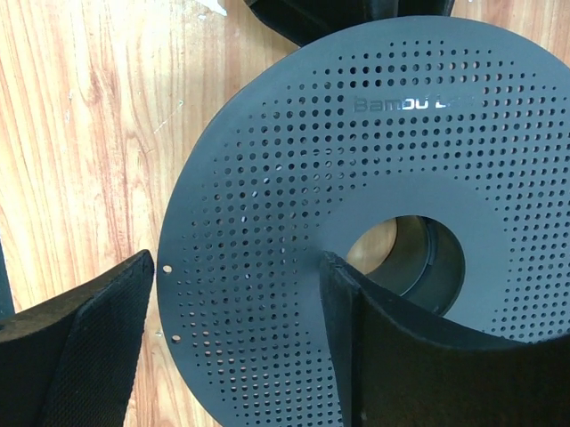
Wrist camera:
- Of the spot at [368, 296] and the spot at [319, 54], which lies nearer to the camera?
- The spot at [368, 296]
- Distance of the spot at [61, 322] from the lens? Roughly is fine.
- 8 cm
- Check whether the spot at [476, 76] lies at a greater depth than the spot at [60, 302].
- Yes
